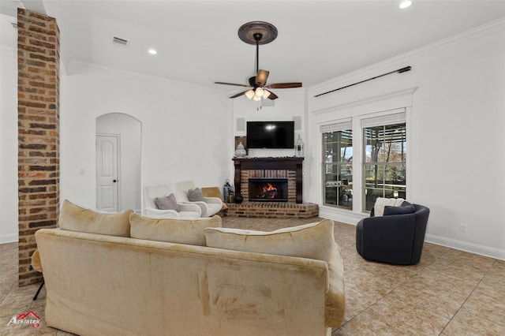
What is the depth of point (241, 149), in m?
6.05
